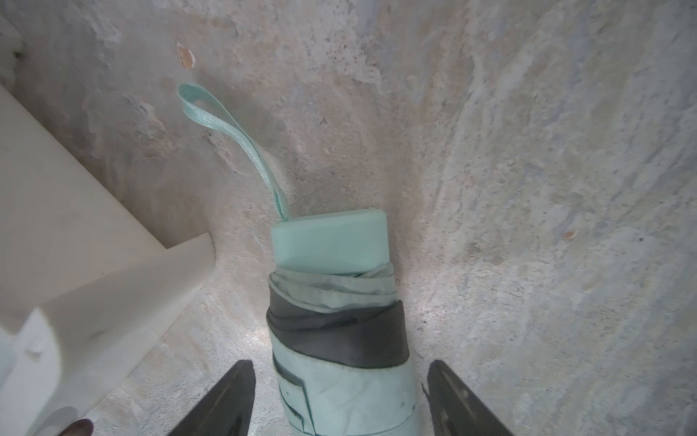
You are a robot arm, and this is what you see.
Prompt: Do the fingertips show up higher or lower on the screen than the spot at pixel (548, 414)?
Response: higher

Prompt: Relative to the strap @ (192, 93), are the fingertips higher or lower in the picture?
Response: lower

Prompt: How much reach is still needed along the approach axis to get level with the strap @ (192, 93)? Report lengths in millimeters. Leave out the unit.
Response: 74

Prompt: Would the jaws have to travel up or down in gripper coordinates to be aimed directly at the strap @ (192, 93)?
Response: up

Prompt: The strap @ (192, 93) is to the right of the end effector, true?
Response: no

